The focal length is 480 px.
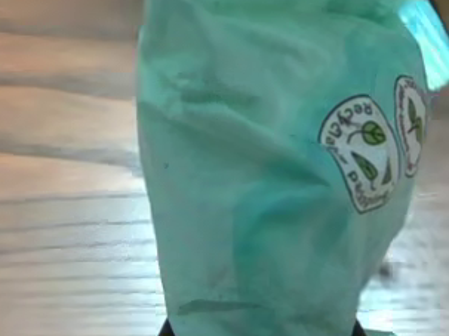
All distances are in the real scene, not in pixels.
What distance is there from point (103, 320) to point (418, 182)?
9.6 cm

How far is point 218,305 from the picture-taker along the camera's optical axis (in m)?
0.067

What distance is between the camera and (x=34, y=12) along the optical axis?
0.106 meters

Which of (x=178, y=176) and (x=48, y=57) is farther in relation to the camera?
(x=48, y=57)

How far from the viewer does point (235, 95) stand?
0.072m

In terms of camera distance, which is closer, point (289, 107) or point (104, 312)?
point (289, 107)

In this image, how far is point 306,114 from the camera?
0.229 feet

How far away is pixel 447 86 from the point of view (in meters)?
0.100

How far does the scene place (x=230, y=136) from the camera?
0.070 m

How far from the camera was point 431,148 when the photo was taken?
0.348 ft

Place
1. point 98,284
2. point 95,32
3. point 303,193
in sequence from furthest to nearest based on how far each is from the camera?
point 98,284
point 95,32
point 303,193

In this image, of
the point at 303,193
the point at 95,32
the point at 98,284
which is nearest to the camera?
the point at 303,193

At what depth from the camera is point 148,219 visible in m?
0.125

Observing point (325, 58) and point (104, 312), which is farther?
point (104, 312)

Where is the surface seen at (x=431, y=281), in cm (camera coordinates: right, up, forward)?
(5.3, -2.9, 12.1)

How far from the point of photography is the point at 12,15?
107mm

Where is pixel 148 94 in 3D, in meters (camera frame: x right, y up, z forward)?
(-0.012, 0.012, 0.077)

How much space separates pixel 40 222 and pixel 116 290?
28 millimetres

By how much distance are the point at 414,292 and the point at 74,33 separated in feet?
0.342

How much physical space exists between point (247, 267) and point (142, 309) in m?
0.081

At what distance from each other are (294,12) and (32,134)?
7.3 centimetres

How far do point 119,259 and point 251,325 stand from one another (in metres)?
0.074

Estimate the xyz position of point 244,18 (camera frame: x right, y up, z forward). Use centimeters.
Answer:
(0.3, 2.4, 7.6)
